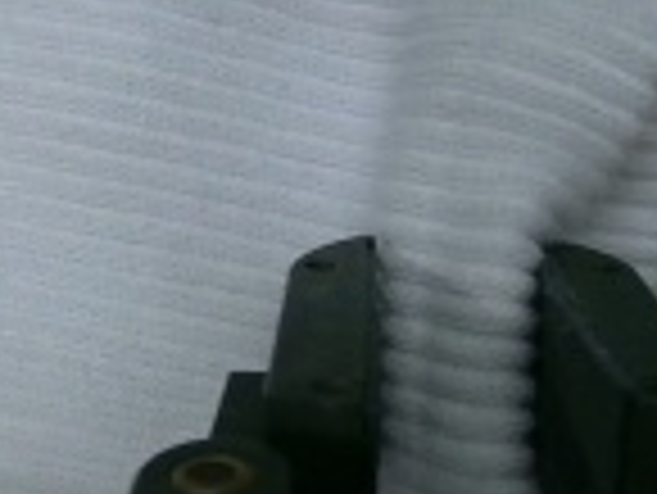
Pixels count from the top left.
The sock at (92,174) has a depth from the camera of 11cm.
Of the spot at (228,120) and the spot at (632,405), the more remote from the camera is the spot at (228,120).
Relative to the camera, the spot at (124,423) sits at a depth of 10cm.
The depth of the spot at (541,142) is 9cm.
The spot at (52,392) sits 11cm from the camera.
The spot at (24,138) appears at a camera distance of 11cm.
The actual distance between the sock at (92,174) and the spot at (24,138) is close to 1cm.
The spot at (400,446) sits 9cm from the camera.
